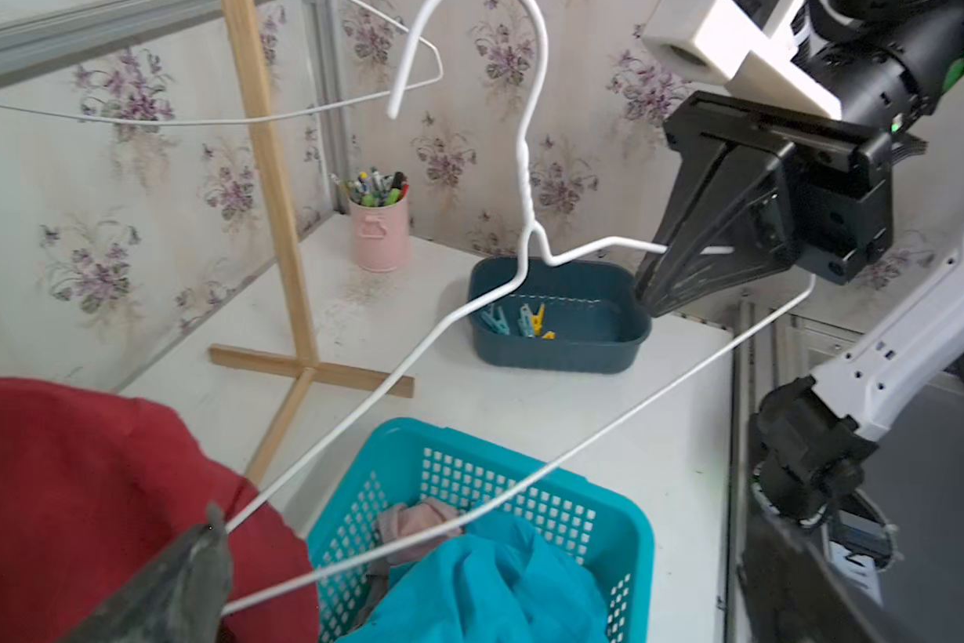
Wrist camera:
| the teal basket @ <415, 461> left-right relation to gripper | left |
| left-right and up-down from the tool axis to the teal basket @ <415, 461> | left: 6.9 centimetres; down: 31.3 centimetres |
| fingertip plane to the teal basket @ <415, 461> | 30.4 centimetres |
